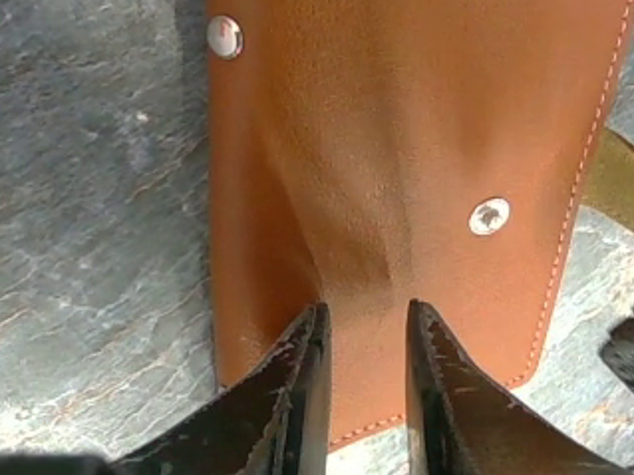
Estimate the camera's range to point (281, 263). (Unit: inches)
5.6 inches
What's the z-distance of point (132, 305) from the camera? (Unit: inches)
5.8 inches
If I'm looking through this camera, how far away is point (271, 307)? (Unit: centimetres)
14.7 centimetres
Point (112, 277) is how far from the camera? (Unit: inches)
5.6 inches
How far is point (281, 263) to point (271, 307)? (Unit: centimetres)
1.0 centimetres
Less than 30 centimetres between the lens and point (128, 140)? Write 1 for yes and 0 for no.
1
